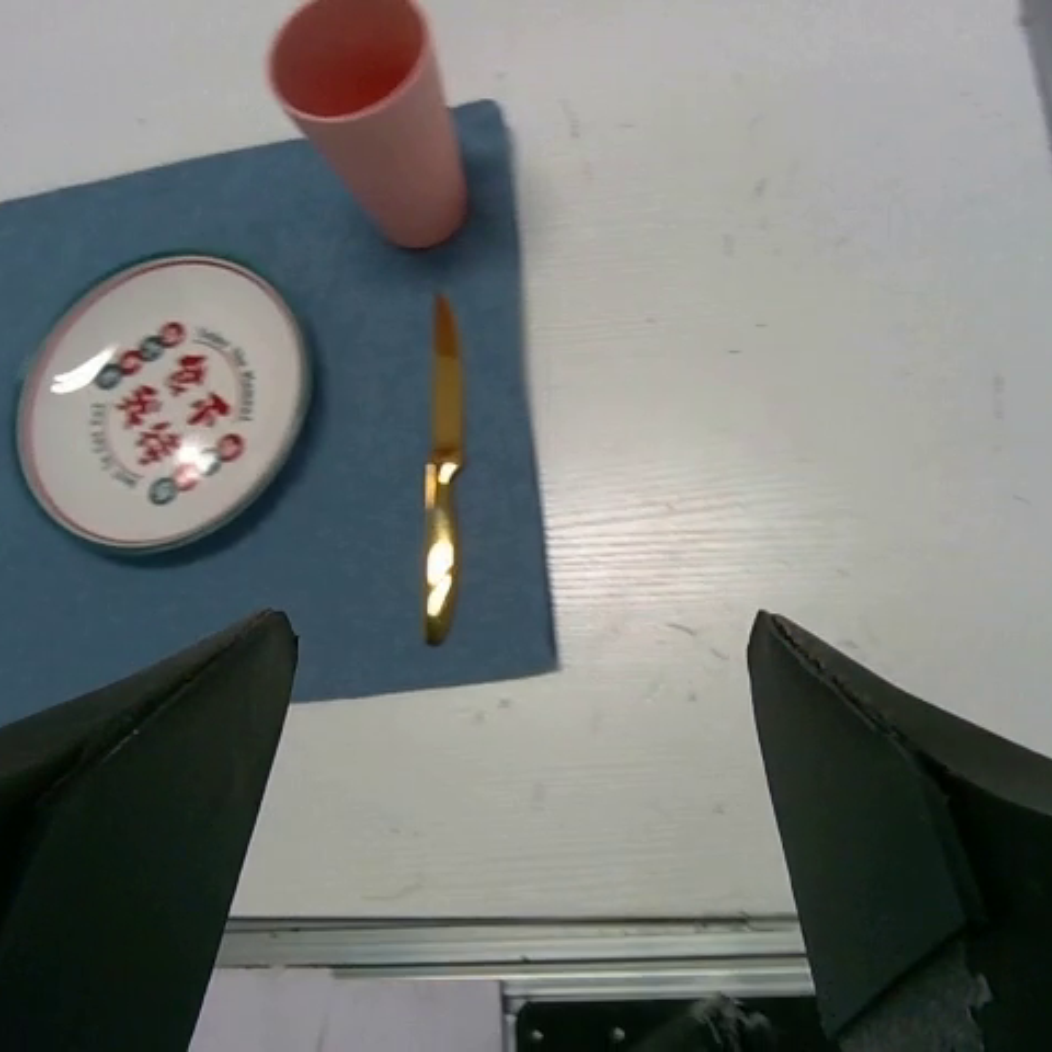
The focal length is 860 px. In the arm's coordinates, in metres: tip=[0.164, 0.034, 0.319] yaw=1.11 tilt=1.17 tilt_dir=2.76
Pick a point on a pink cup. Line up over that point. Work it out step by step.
Pink cup: at (351, 64)
Going straight down, the gripper lands at: (658, 734)
Offset right in the picture ≈ -0.148 m
Offset up in the picture ≈ 0.353 m
Picture right, in the arm's axes = (cos(yaw), sin(yaw)) = (cos(1.11), sin(1.11)) = (0.445, 0.896)
Picture up, in the arm's axes = (-sin(yaw), cos(yaw)) = (-0.896, 0.445)
Move = offset right * picture right + offset up * picture up = -0.148 * (0.445, 0.896) + 0.353 * (-0.896, 0.445) = (-0.382, 0.024) m
Target = tip + move = (0.164, 0.034) + (-0.382, 0.024) = (-0.218, 0.058) m
Length of the move = sqrt((-0.382)^2 + 0.024^2) = 0.383 m
Lined up before moving (within 0.02 m)? 0.383 >= 0.02, so no
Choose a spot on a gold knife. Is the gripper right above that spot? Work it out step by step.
Gold knife: at (446, 461)
Going straight down, the gripper lands at: (658, 734)
Offset right in the picture ≈ -0.117 m
Offset up in the picture ≈ 0.155 m
Picture right, in the arm's axes = (cos(yaw), sin(yaw)) = (cos(1.11), sin(1.11)) = (0.445, 0.896)
Picture up, in the arm's axes = (-sin(yaw), cos(yaw)) = (-0.896, 0.445)
Move = offset right * picture right + offset up * picture up = -0.117 * (0.445, 0.896) + 0.155 * (-0.896, 0.445) = (-0.191, -0.036) m
Target = tip + move = (0.164, 0.034) + (-0.191, -0.036) = (-0.027, -0.002) m
Length of the move = sqrt((-0.191)^2 + (-0.036)^2) = 0.194 m
Lined up (within 0.02 m)? 0.194 >= 0.02, so no
